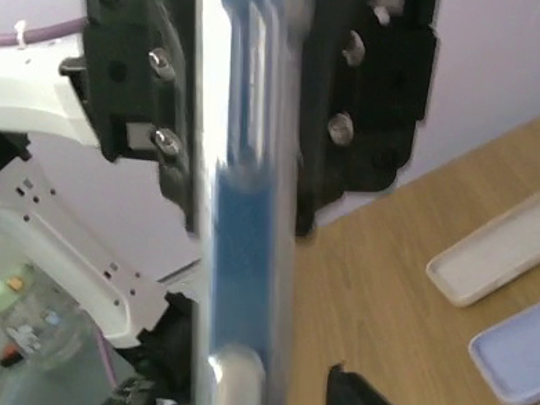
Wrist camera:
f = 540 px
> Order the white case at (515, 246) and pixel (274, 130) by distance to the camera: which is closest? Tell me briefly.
I'd say pixel (274, 130).
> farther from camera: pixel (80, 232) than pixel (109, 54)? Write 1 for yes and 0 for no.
1
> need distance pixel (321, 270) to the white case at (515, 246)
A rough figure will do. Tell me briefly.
Just about 24 centimetres.
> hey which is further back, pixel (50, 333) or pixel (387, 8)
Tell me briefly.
My answer is pixel (50, 333).
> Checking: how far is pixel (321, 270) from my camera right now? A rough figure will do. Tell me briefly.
Estimated at 69 centimetres.
